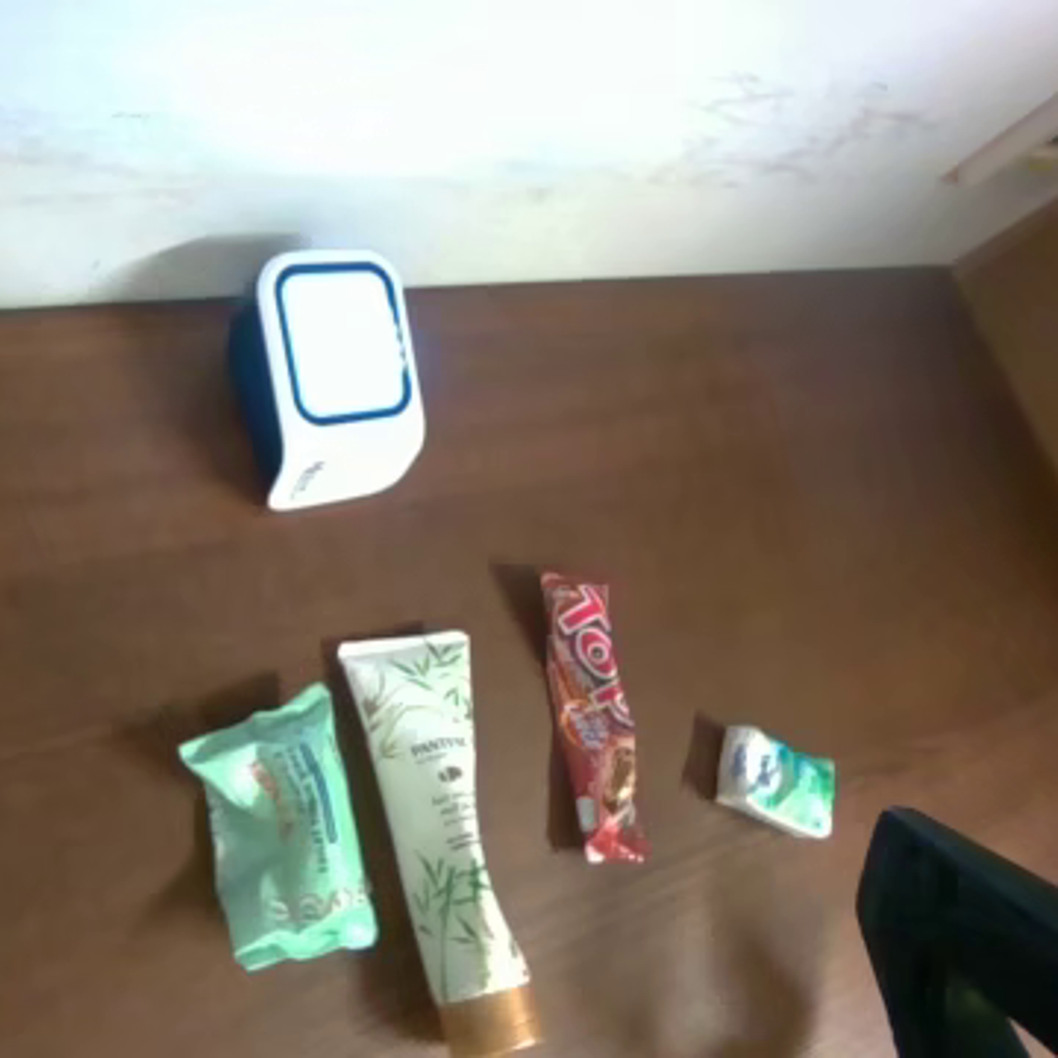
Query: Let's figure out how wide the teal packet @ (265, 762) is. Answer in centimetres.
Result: 6.8
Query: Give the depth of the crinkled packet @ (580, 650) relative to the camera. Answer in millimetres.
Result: 580
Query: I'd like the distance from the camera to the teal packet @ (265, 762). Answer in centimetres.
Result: 45.8
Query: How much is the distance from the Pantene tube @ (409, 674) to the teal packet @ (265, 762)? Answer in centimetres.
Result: 10.3
